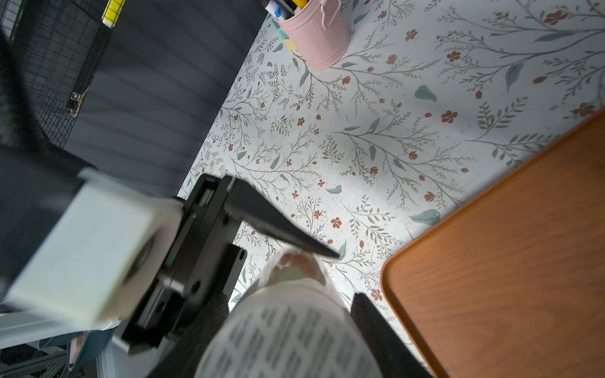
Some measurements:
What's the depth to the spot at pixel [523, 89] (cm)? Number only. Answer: 23.6
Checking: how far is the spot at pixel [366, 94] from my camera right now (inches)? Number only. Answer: 13.6
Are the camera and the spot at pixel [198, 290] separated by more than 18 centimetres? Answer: nope
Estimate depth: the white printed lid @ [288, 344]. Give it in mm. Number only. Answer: 59
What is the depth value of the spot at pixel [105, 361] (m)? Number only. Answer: 0.679
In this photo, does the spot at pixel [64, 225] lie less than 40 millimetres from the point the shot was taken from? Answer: nope
